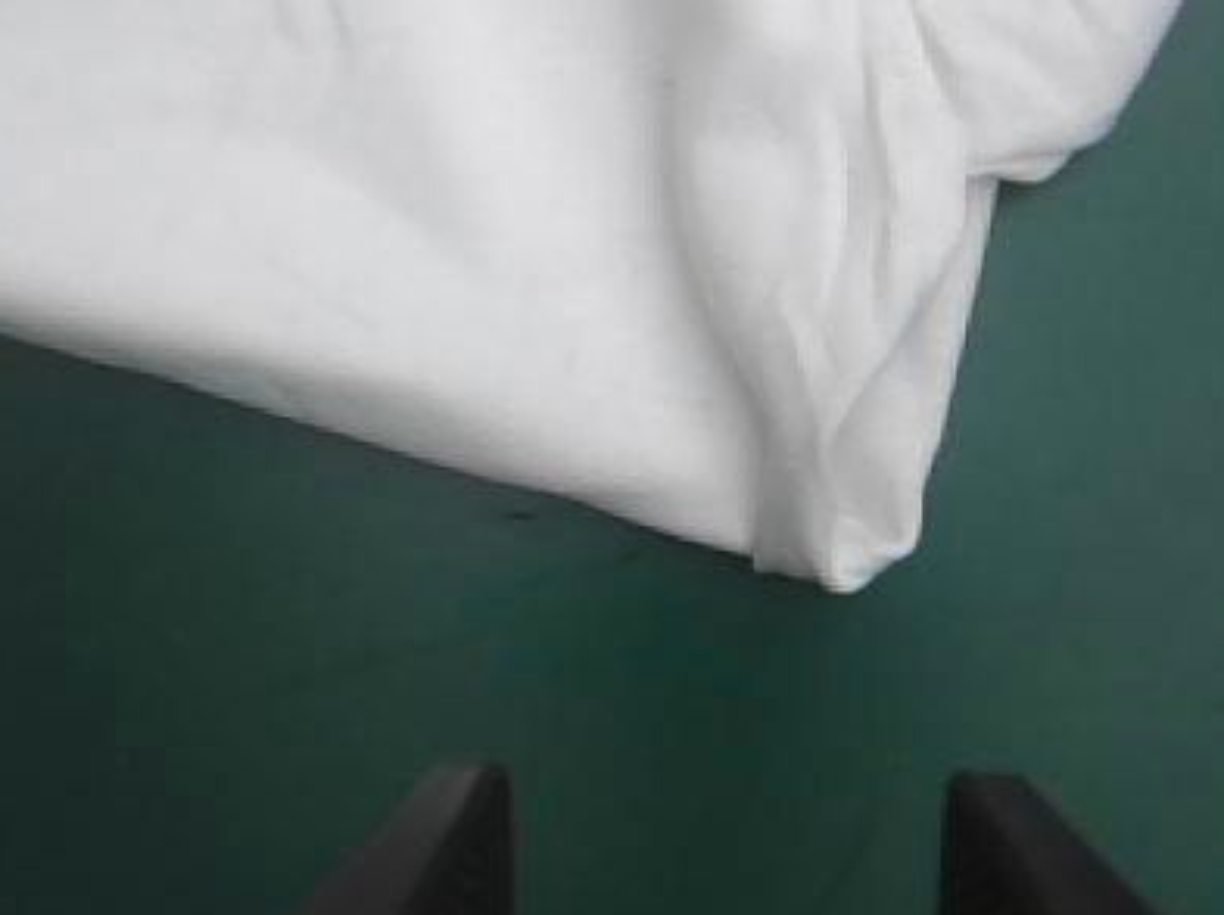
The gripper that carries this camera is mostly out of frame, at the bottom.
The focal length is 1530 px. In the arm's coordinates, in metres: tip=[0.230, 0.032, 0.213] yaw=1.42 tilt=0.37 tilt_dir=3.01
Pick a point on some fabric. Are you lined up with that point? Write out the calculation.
Fabric: at (559, 144)
Where the gripper would land: (721, 676)
Gap right in the image ≈ -0.027 m
Gap up in the image ≈ 0.086 m
Image right, in the arm's axes = (cos(yaw), sin(yaw)) = (cos(1.42), sin(1.42)) = (0.150, 0.989)
Image up, in the arm's axes = (-sin(yaw), cos(yaw)) = (-0.989, 0.150)
Move = gap right × image right + gap up × image up = -0.027 × (0.150, 0.989) + 0.086 × (-0.989, 0.150) = (-0.089, -0.014) m
Goal = tip + move = (0.230, 0.032) + (-0.089, -0.014) = (0.141, 0.018) m
Distance to move = √((-0.089)² + (-0.014)²) = 0.090 m
Lined up (within 0.02 m)? 0.090 ≥ 0.02, so no
